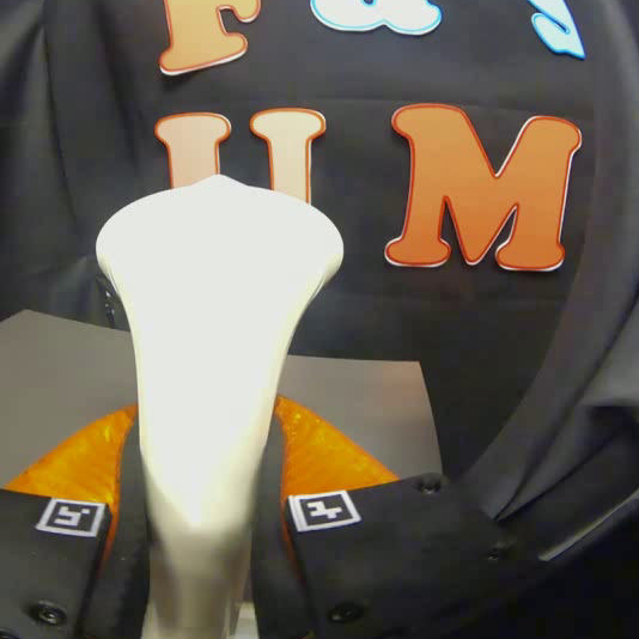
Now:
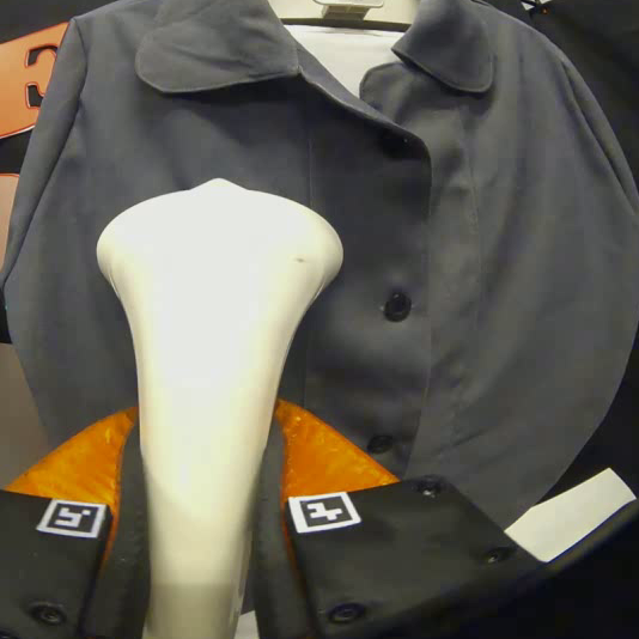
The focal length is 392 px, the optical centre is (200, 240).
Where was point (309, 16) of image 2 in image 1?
out of view
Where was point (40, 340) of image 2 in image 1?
out of view
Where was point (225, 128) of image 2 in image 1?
out of view
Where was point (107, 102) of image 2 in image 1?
out of view
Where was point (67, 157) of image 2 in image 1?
out of view
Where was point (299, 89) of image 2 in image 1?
out of view
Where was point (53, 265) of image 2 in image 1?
out of view
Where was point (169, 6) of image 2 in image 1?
out of view
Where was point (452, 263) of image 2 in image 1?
out of view
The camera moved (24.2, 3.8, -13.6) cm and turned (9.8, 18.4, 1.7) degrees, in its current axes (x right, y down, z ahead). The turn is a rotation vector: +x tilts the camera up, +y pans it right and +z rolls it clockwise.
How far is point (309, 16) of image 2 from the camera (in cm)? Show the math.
Same point in image 1: out of view, so can't triangulate
Estimated depth: about 21.3 cm
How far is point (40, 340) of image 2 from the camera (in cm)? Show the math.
Same point in image 1: out of view, so can't triangulate
Estimated depth: about 18.1 cm
